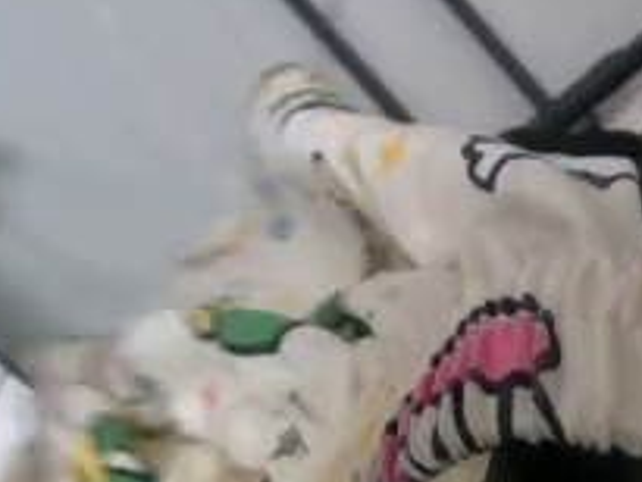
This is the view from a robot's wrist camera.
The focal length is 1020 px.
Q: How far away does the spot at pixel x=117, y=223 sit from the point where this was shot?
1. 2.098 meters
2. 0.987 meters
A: 2
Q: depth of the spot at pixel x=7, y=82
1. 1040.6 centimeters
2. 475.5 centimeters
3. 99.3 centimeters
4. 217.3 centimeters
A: 3
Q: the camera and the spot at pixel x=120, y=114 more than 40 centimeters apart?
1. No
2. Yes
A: 2
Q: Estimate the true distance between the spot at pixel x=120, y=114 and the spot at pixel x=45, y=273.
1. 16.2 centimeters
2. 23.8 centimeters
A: 1
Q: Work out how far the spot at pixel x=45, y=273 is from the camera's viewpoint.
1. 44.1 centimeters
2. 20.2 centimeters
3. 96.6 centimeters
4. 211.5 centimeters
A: 3
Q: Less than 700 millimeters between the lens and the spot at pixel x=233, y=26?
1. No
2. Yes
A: 1
